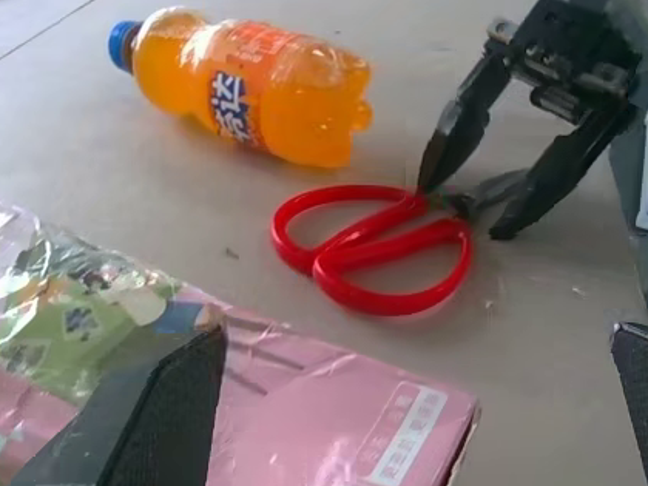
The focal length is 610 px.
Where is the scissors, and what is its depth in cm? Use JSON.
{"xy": [364, 246], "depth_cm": 26.2}
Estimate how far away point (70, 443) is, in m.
0.07
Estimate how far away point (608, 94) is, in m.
0.26
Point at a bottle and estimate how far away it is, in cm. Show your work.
Position in the image: (280, 91)
Edges: (219, 135), (260, 24)
Size in pixels = √((260 - 219)² + (135 - 24)²) = 118 px
Actual size ≈ 5.8 cm
Depth = focal length × actual size / size in pixels = 610 × 5.8 / 118 = 30.0 cm
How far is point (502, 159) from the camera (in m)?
0.33
